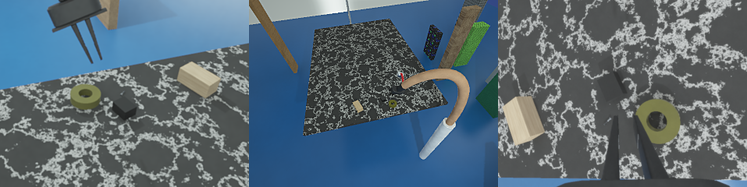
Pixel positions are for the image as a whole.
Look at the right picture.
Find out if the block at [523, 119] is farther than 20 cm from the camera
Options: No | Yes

Yes

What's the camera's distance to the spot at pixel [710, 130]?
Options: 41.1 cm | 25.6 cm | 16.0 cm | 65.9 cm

25.6 cm

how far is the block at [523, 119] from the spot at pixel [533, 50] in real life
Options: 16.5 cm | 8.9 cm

16.5 cm

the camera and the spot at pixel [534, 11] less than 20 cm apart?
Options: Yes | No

No

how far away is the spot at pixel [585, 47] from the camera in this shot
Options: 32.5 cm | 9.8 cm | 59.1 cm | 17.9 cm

32.5 cm

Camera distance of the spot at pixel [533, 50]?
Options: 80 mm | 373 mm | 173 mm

373 mm

